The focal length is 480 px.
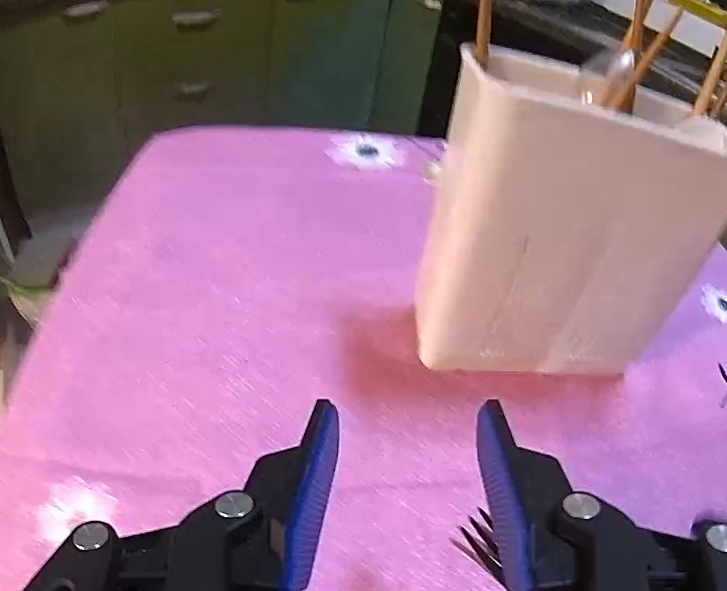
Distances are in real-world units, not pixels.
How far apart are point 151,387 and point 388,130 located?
153.6cm

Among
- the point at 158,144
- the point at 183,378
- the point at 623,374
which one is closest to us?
the point at 183,378

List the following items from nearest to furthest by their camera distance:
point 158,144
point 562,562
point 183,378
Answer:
point 562,562 → point 183,378 → point 158,144

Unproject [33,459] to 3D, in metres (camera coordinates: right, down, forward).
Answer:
(-0.163, 0.078, 0.185)

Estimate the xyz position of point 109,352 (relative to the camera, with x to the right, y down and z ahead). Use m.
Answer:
(-0.141, 0.031, 0.239)

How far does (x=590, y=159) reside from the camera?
0.526ft

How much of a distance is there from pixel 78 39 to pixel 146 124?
36.3cm

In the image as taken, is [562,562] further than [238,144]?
No

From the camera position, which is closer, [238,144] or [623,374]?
[623,374]

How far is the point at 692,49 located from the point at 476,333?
55.53 inches

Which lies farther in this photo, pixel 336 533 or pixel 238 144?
pixel 238 144

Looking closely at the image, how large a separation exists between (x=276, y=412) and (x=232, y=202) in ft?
0.605

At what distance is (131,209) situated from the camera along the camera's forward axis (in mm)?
332

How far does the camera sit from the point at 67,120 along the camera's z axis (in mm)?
1165

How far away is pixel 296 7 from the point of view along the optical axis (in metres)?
1.275

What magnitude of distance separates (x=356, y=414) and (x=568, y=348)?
118 mm

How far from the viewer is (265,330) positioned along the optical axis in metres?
0.264

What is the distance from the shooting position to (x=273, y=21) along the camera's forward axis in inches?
50.18

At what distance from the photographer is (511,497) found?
8.5cm

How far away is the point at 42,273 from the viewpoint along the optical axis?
0.976 metres

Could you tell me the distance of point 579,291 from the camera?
0.211m

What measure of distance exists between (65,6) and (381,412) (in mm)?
1363

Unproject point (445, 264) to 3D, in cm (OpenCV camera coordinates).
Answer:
(3.6, -1.4, 21.1)
